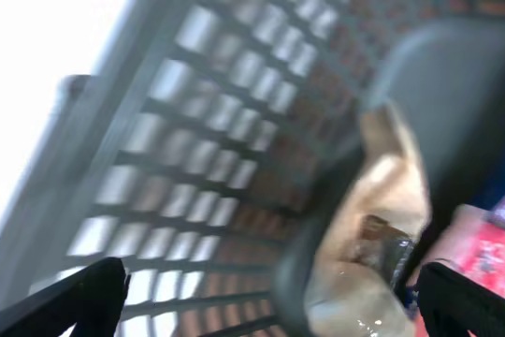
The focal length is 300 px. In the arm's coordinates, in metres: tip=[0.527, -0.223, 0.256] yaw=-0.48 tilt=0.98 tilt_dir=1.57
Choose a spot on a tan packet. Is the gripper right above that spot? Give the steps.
Tan packet: pixel (352, 304)
Going straight down, the gripper lands at: (394, 283)
Error right in the picture ≈ -0.025 m
Error up in the picture ≈ -0.013 m
Picture right, in the arm's axes = (cos(yaw), sin(yaw)) = (cos(-0.48), sin(-0.48)) = (0.887, -0.462)
Picture up, in the arm's axes = (-sin(yaw), cos(yaw)) = (0.462, 0.887)
Move = error right × picture right + error up × picture up = -0.025 × (0.887, -0.462) + (-0.013) × (0.462, 0.887) = (-0.028, 0.000) m
Goal = tip + move = (0.527, -0.223) + (-0.028, 0.000) = (0.499, -0.223) m
Distance to move = √((-0.028)² + 0.000²) = 0.028 m
Lined up (within 0.02 m)? 0.028 ≥ 0.02, so no
